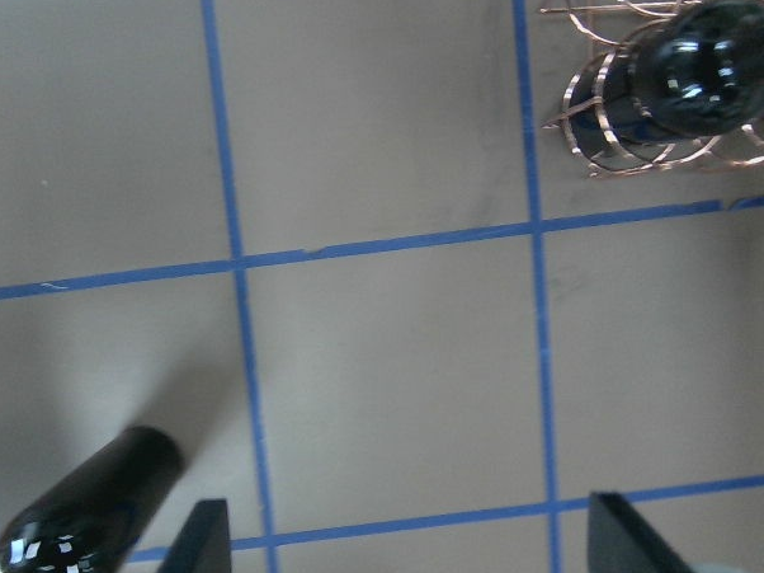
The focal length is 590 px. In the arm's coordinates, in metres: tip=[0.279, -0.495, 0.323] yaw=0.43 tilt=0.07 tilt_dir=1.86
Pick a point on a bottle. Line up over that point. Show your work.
Bottle: at (74, 535)
Going straight down, the gripper lands at: (373, 342)
Error right in the picture ≈ -0.177 m
Error up in the picture ≈ -0.086 m
Picture right, in the arm's axes = (cos(yaw), sin(yaw)) = (cos(0.43), sin(0.43)) = (0.909, 0.417)
Picture up, in the arm's axes = (-sin(yaw), cos(yaw)) = (-0.417, 0.909)
Move = error right · picture right + error up · picture up = -0.177 · (0.909, 0.417) + (-0.086) · (-0.417, 0.909) = (-0.125, -0.152) m
New position = tip + move = (0.279, -0.495) + (-0.125, -0.152) = (0.154, -0.647) m
Length of the move = √((-0.125)² + (-0.152)²) = 0.197 m
Lined up to begin with (within 0.02 m)? 0.197 ≥ 0.02, so no
